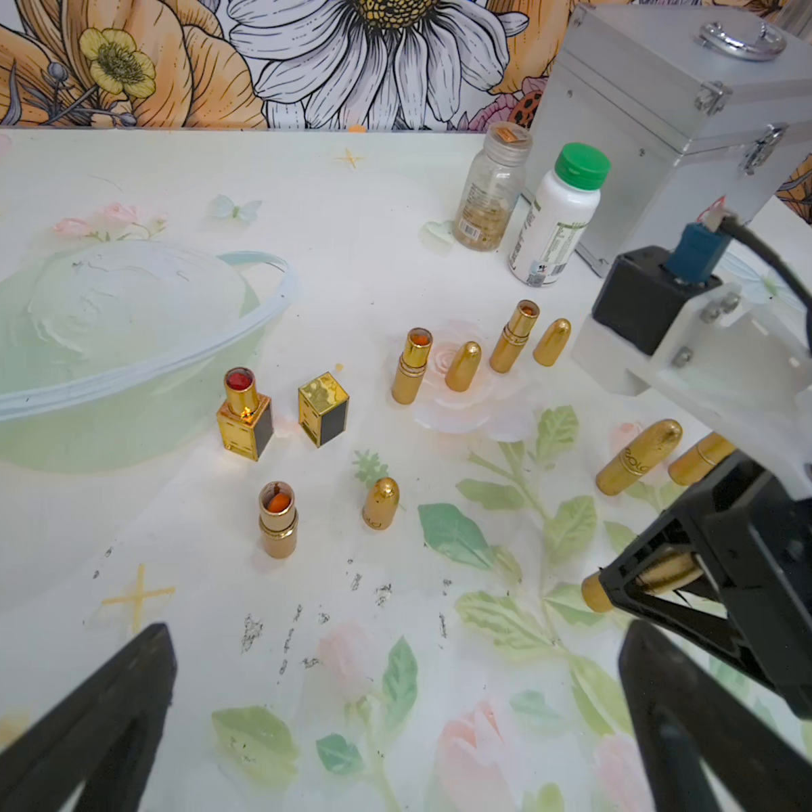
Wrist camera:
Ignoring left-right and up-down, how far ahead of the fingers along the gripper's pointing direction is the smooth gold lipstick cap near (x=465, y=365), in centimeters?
23.9
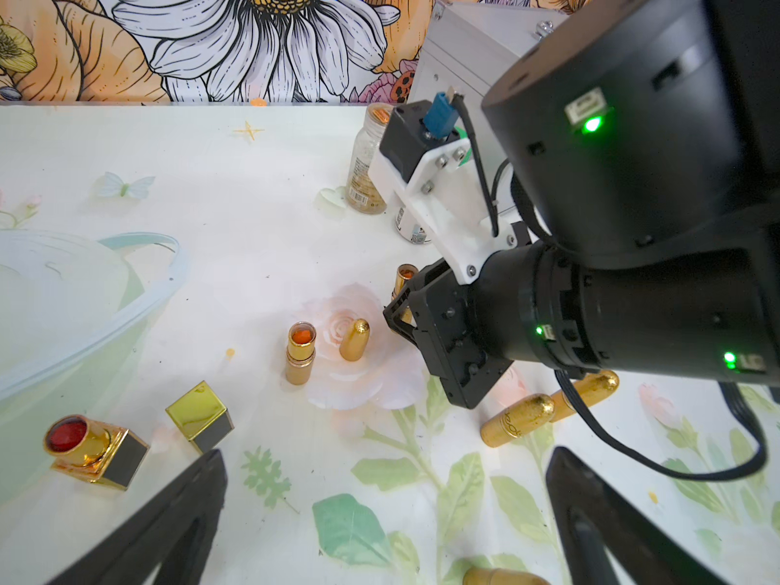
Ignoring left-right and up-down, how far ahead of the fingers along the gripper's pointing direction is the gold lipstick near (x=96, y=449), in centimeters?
4.4
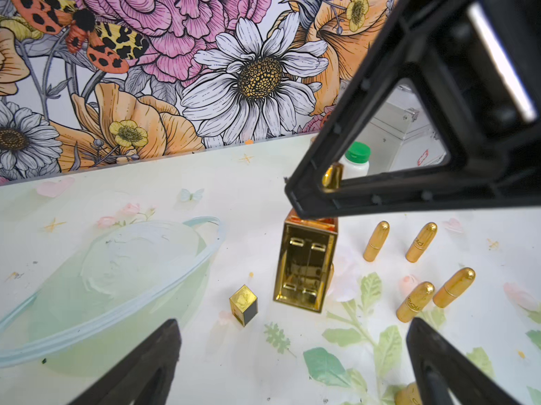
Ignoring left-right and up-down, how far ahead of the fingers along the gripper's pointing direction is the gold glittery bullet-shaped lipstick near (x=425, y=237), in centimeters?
21.2
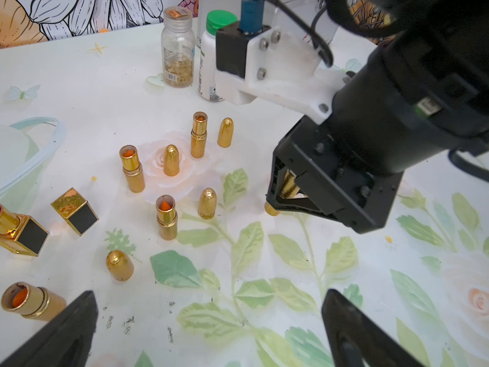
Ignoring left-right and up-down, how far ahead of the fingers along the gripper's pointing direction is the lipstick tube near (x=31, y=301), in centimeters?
4.1
